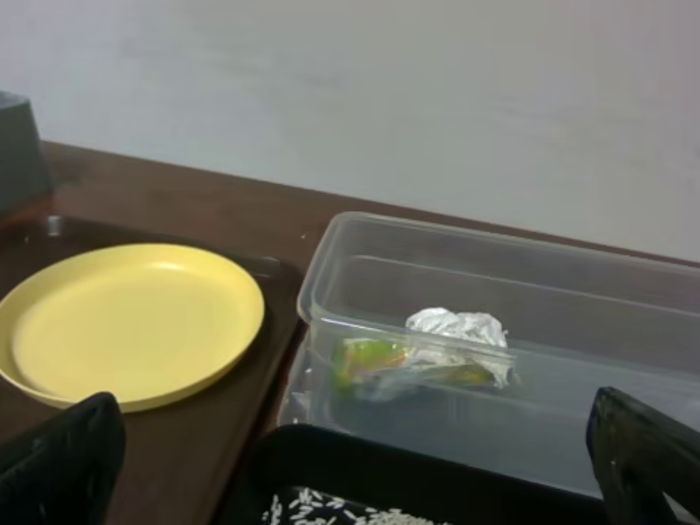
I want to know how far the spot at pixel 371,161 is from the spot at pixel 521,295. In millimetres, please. 310 millimetres
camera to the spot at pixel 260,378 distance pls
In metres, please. 0.329 metres
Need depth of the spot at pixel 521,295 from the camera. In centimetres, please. 35.1 centimetres
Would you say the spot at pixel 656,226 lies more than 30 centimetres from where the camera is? yes
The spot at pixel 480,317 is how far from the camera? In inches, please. 13.2 inches
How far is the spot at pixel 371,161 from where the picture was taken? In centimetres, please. 60.2 centimetres
